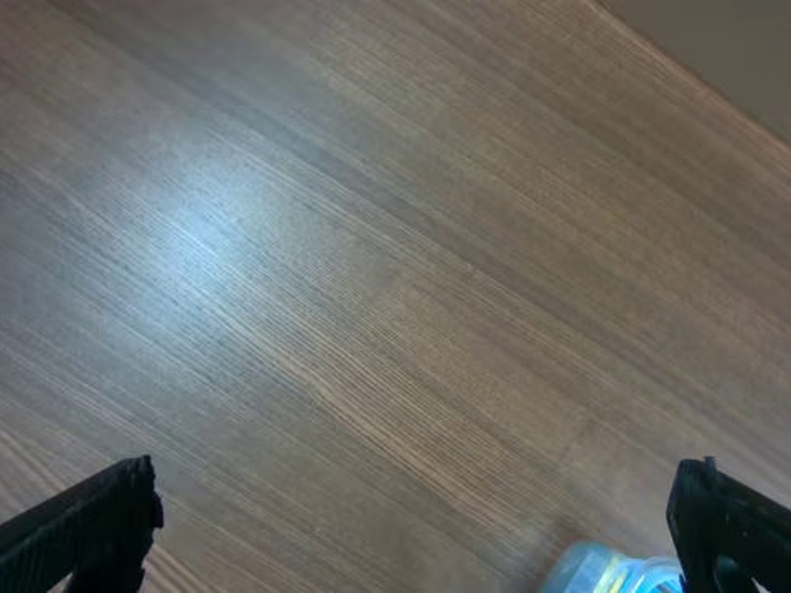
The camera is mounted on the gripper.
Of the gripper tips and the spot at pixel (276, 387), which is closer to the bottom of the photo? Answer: The gripper tips
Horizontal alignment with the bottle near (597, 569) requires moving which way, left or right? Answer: Right
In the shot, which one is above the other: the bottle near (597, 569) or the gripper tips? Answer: The gripper tips
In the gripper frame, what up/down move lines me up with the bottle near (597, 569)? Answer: Down: 23.1 cm
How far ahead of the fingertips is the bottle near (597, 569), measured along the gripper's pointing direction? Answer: 15.7 cm
